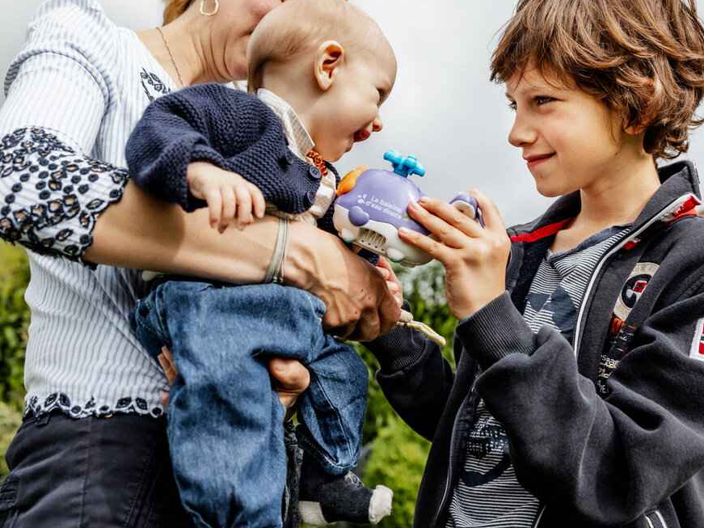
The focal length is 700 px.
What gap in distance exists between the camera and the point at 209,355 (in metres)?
1.40

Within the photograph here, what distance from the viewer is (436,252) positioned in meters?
1.57

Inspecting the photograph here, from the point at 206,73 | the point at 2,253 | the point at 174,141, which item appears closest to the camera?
the point at 174,141

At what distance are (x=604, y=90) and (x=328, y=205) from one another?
851 millimetres

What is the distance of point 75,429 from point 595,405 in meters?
1.06

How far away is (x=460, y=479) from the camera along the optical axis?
6.08 feet

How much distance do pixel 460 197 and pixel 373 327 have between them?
421 mm

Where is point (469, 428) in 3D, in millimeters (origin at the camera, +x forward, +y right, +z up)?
(1875, 312, -437)

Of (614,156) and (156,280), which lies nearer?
(156,280)

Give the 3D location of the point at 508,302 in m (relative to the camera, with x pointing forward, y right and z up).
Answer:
(1.58, 0.35, -0.09)

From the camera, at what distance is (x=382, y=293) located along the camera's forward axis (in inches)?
70.8

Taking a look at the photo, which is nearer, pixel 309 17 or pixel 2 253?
pixel 309 17

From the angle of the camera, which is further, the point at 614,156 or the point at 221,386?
the point at 614,156

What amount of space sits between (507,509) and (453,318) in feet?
12.5

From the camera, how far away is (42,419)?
1462mm

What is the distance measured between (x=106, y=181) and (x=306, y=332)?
1.70 ft

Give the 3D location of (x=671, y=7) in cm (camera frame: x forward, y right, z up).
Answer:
(209, 97, 78)

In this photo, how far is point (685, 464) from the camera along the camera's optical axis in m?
1.44

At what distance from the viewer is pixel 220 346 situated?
1412mm

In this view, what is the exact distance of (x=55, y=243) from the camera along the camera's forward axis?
130 cm

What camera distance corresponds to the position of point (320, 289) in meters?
1.61

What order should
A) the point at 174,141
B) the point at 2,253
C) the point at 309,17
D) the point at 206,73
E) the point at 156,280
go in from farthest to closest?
the point at 2,253
the point at 206,73
the point at 309,17
the point at 156,280
the point at 174,141

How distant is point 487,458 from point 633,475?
448mm
